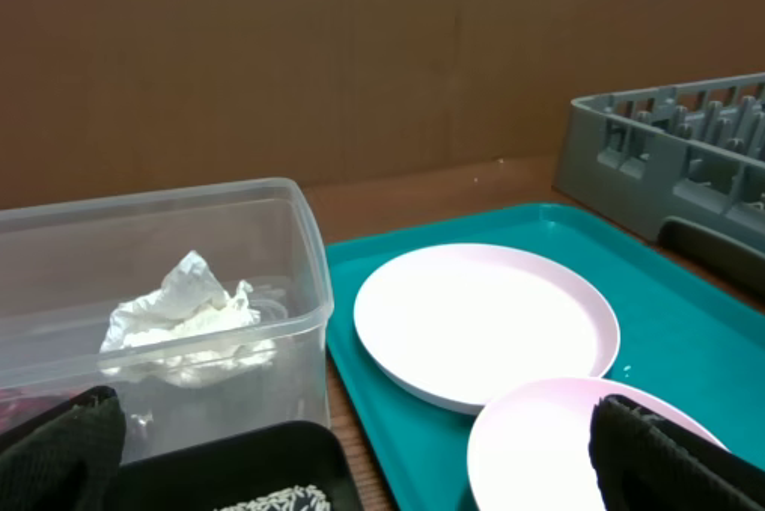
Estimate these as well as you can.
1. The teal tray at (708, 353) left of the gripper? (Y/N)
N
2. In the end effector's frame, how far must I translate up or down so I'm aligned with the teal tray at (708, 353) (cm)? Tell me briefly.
It's 14.6 cm down.
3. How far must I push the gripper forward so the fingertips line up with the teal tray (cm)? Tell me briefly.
19.8 cm in the pointing direction.
